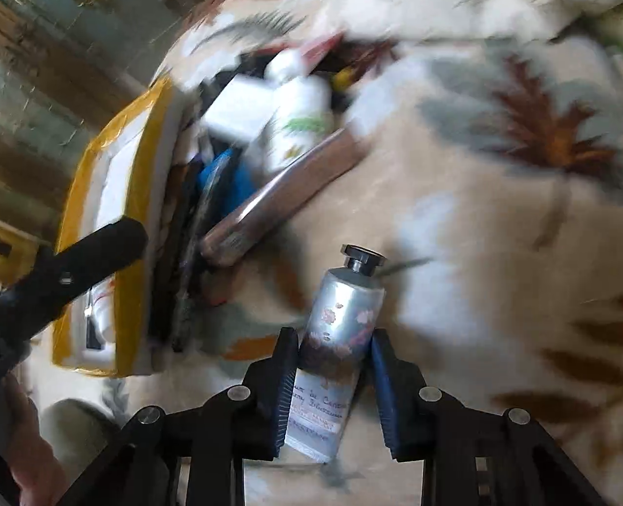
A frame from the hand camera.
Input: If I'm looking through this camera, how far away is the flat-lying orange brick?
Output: no flat-lying orange brick visible
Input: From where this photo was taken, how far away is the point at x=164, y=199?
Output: about 9.5 in
